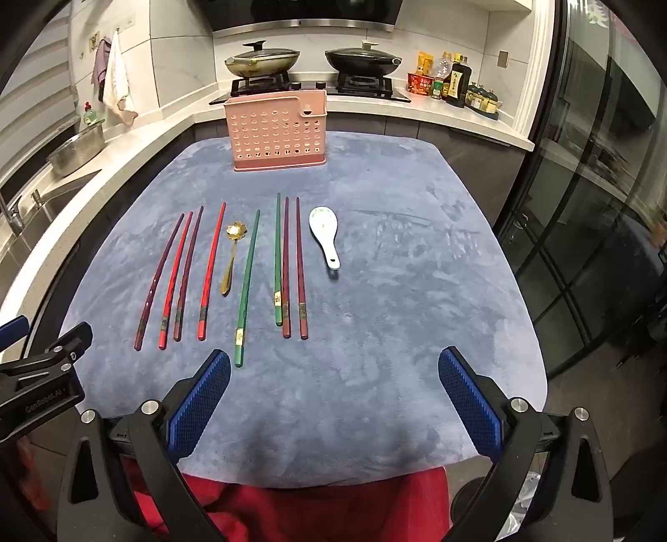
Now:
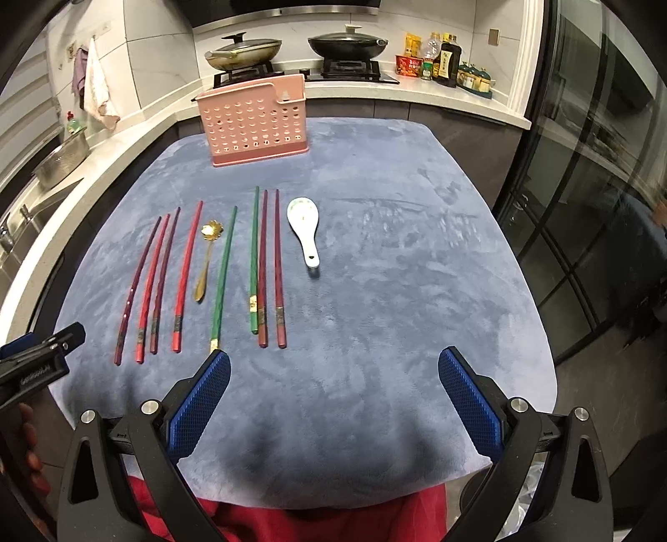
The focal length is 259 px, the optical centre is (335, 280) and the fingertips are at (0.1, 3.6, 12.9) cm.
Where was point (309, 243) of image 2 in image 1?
[329, 248]
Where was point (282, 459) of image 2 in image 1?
[302, 439]
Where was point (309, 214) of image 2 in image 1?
[329, 222]
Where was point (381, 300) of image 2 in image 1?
[392, 301]
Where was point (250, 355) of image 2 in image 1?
[274, 344]
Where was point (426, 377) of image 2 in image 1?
[431, 370]
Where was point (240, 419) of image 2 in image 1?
[264, 402]
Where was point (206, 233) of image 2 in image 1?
[231, 232]
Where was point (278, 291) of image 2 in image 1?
[301, 289]
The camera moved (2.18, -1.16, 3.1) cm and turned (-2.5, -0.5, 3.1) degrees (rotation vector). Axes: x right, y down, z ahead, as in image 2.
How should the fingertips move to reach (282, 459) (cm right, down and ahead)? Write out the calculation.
Same point in image 1: (302, 439)
Lens distortion: too large to triangulate
Depth ≈ 16.4 cm
Right of the camera ≈ -4.1 cm
Down from the camera ≈ 14.0 cm
From the fingertips = (right, down, depth) - fingertips = (-4.1, 14.0, 16.4) - (0.1, 3.6, 12.9) = (-4.2, 10.4, 3.5) cm
Would closing now pinch that exact spot? no
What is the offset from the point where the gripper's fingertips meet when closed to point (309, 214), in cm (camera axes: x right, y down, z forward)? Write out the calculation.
Same point in image 1: (329, 222)
Lens distortion: small
With the camera's turn undone = (329, 222) rotated by (2.5, 0.5, -3.1) degrees = (328, 210)
Parallax in x = 328 - 309 = 19 px
Pixels from centre = 328 - 335 = -7 px
Depth = (focal length · move right - pixels from centre · move ahead) / parallax = (259 · 2.18 - (-7) · 3.1) / 19 = (564.62 - (-21.7)) / 19 = 586.32 / 19 = 30.9 cm
Right of the camera ≈ -3.1 cm
Down from the camera ≈ -8.1 cm
From the fingertips = (right, down, depth) - fingertips = (-3.1, -8.1, 30.9) - (0.1, 3.6, 12.9) = (-3.2, -11.7, 18.0) cm
Would closing now pinch that exact spot? no
